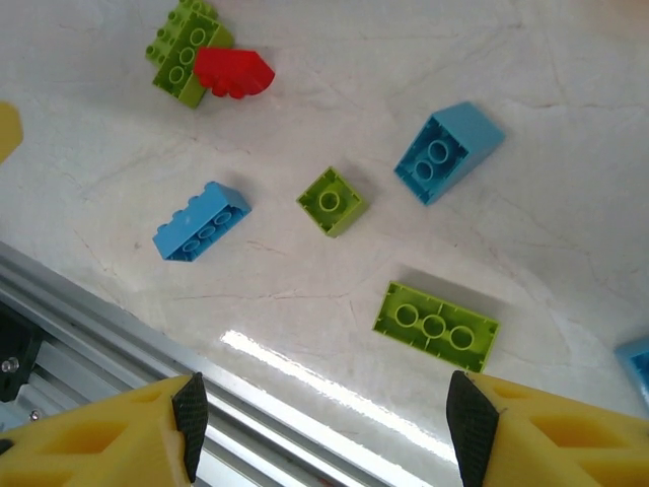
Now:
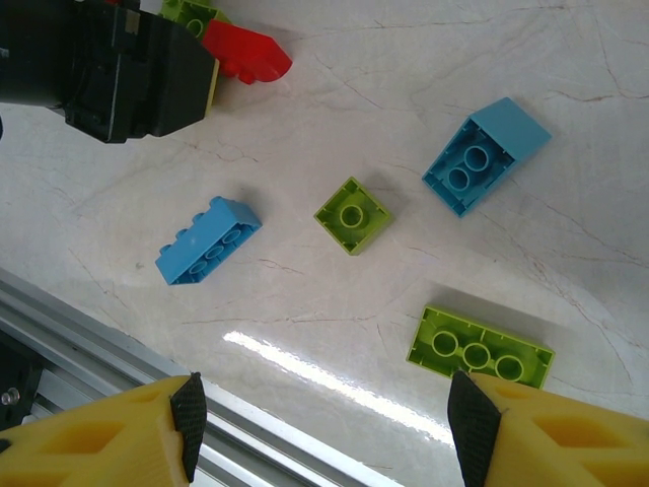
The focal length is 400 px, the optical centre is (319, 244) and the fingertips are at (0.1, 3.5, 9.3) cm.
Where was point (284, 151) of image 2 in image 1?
[273, 144]
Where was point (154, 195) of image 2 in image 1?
[155, 181]
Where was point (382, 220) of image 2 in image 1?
[356, 205]
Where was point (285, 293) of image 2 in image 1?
[269, 272]
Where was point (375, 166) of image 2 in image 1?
[354, 159]
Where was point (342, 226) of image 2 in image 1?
[321, 210]
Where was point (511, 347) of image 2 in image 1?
[464, 319]
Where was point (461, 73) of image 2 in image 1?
[432, 80]
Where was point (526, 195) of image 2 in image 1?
[484, 187]
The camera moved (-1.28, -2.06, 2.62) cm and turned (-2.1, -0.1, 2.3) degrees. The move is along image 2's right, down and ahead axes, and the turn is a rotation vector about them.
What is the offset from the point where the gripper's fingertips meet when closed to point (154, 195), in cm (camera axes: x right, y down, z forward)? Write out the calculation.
Same point in image 1: (155, 181)
Lens distortion: small
Without the rotation = (155, 181) rotated by (2.1, 0.1, -2.3) degrees = (152, 173)
Parallax in y = 173 - 195 = -22 px
Pixels from centre = 173 - 244 = -71 px
Depth = (focal length * move down - pixels from centre * move ahead) / parallax = (400 * (-2.06) - (-71) * 2.62) / (-22) = (-824 - (-186.02)) / (-22) = -637.98 / (-22) = 29.0 cm
Right of the camera = (x - centre x) * depth / focal length = (154 - 319) * 29.0 / 400 = -12.0 cm
Down from the camera = (y - centre y) * depth / focal length = (195 - 244) * 29.0 / 400 = -3.6 cm
Offset = (right, down, depth) - fingertips = (-12.0, -3.6, 29.0) - (0.1, 3.5, 9.3) = (-12.1, -7.1, 19.7) cm
Would the fingertips close on that exact spot? no
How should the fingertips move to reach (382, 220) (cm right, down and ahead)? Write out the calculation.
Same point in image 1: (356, 205)
Lens distortion: small
Without the rotation = (356, 205) rotated by (2.1, 0.1, -2.3) degrees = (355, 189)
Parallax in y = 189 - 220 = -31 px
Pixels from centre = 189 - 244 = -55 px
Depth = (focal length * move down - pixels from centre * move ahead) / parallax = (400 * (-2.06) - (-55) * 2.62) / (-31) = (-824 - (-144.1)) / (-31) = -679.9 / (-31) = 21.9 cm
Right of the camera = (x - centre x) * depth / focal length = (382 - 319) * 21.9 / 400 = 3.4 cm
Down from the camera = (y - centre y) * depth / focal length = (220 - 244) * 21.9 / 400 = -1.3 cm
Offset = (right, down, depth) - fingertips = (3.4, -1.3, 21.9) - (0.1, 3.5, 9.3) = (3.3, -4.8, 12.6) cm
Would the fingertips close on that exact spot? no
